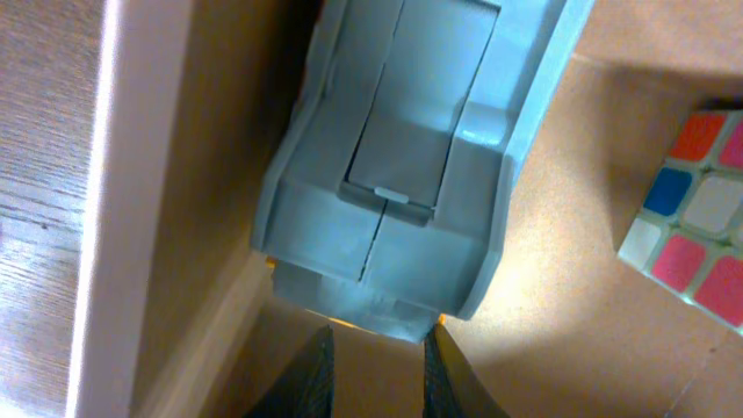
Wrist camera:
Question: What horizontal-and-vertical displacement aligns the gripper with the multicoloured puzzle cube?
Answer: 9.7cm to the right; 1.2cm up.

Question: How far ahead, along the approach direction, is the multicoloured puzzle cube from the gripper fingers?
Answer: 2.9cm.

